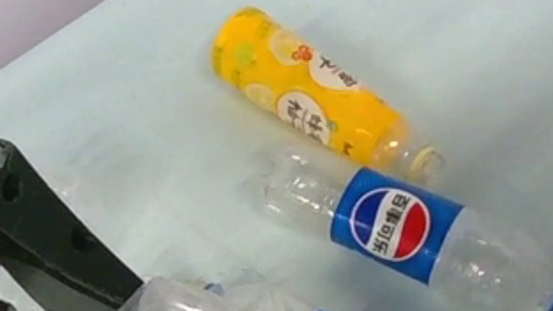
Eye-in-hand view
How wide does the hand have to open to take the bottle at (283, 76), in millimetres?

56 millimetres

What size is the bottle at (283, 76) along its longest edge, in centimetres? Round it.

21 centimetres

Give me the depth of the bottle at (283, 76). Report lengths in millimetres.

594 millimetres

